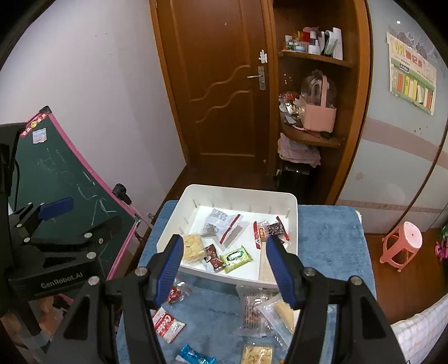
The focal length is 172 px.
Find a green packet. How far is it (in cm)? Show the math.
Pixel: (236, 258)
Edge pixels: (224, 264), (248, 253)
Apparent size = √((248 - 224)² + (264 - 253)²) = 26 px
Physical size ≈ 6.3 cm
Depth = focal length × physical size / apparent size = 172 × 6.3 / 26 = 41.7 cm
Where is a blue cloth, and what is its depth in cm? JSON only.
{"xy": [330, 246], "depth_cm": 38.8}
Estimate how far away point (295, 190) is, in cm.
117.4
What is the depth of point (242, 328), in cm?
28.2
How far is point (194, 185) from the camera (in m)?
0.500
